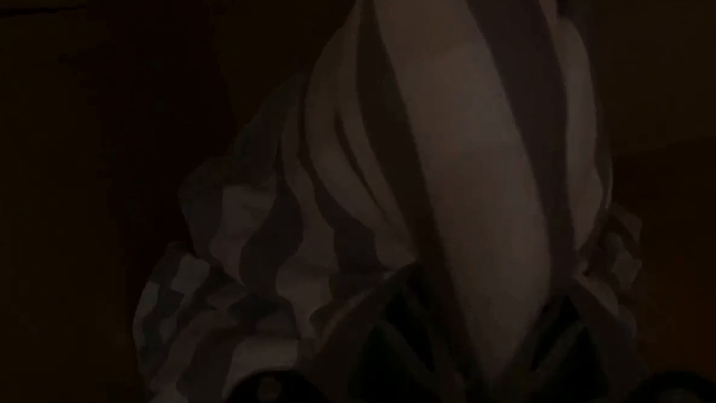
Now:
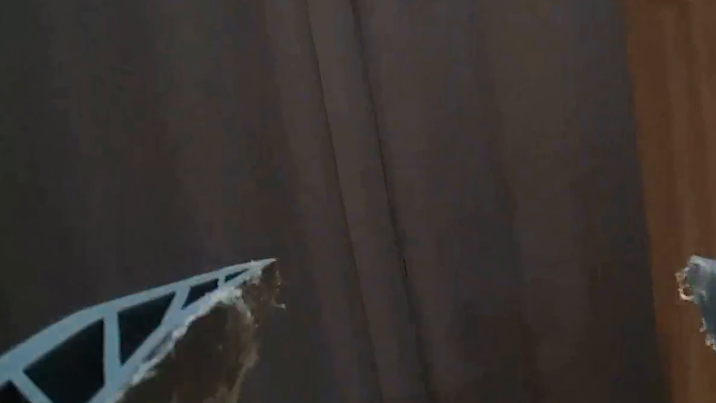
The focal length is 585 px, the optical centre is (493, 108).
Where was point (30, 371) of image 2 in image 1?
on the gripper
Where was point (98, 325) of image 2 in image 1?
on the gripper
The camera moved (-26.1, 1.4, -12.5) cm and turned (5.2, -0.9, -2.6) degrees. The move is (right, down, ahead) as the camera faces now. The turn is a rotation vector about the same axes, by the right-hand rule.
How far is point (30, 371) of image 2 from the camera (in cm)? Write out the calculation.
Match in image 1: it moves with the camera, so can't triangulate
Estimated depth ≈ 6.5 cm
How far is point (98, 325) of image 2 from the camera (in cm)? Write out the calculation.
Match in image 1: it moves with the camera, so can't triangulate
Estimated depth ≈ 7.7 cm
